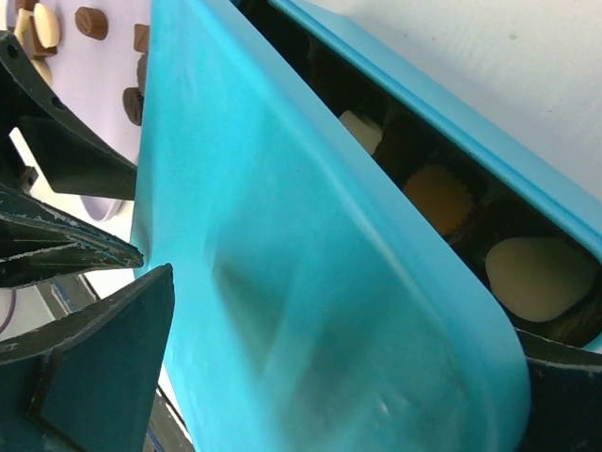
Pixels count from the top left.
Query: Would moving the brown rectangular chocolate at [138, 47] leftward in the camera view bring it horizontally closer to the lid at [343, 344]?
Result: No.
Query: Scanning the image like a line of English text, which would you come to first, the lid at [343, 344] or the brown rectangular chocolate at [138, 47]?
Result: The brown rectangular chocolate.
